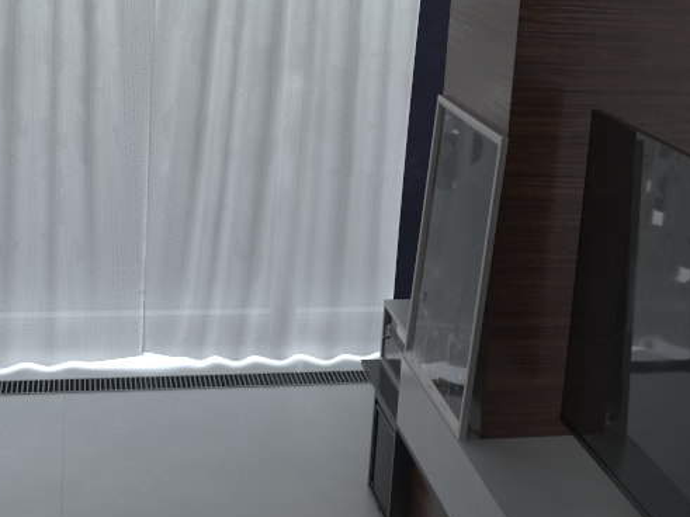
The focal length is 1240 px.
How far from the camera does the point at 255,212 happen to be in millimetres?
4338

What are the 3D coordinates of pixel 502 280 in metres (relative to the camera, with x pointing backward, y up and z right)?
(-2.77, -0.05, 0.35)

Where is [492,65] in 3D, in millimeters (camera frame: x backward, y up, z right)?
(-2756, 433, 332)

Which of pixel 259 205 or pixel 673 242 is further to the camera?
pixel 259 205

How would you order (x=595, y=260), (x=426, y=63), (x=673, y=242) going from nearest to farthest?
(x=673, y=242), (x=595, y=260), (x=426, y=63)

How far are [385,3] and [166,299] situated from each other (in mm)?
1279

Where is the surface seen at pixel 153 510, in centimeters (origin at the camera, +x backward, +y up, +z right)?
(-352, -67, -51)

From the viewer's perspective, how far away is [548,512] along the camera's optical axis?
2582mm

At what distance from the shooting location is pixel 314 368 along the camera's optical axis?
14.8 feet

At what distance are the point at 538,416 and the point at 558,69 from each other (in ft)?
2.64

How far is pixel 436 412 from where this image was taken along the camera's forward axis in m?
3.02

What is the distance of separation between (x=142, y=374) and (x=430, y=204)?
1598 millimetres

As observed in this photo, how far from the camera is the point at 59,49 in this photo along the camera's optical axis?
13.3 feet

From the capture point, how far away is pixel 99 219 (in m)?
4.25

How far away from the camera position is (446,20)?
428 cm

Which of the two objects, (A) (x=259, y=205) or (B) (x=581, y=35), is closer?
(B) (x=581, y=35)

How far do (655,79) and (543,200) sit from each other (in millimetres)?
367

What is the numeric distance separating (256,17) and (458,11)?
1.35 metres

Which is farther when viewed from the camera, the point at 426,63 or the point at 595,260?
the point at 426,63

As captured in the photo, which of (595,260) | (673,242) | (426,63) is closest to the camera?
(673,242)

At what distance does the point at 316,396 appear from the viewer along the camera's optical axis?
4287mm

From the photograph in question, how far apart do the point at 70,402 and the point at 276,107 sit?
3.83 ft

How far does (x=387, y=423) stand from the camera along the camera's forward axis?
3491 millimetres
